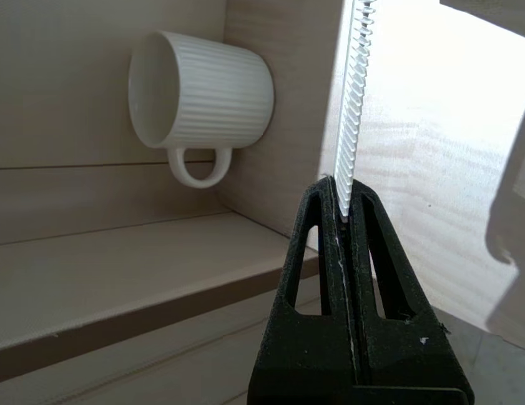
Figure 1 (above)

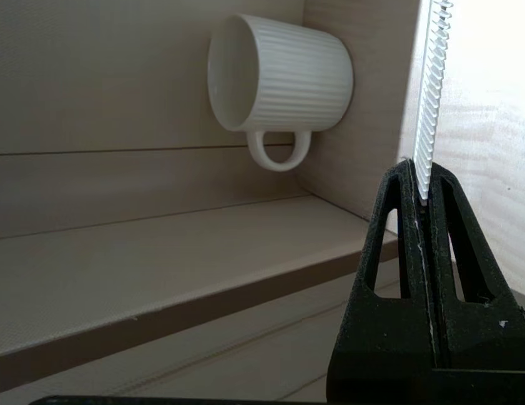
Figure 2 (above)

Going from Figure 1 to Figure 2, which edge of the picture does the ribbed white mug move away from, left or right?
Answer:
Left.
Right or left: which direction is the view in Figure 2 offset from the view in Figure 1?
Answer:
Left.
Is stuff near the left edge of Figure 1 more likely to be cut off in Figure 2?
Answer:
No.
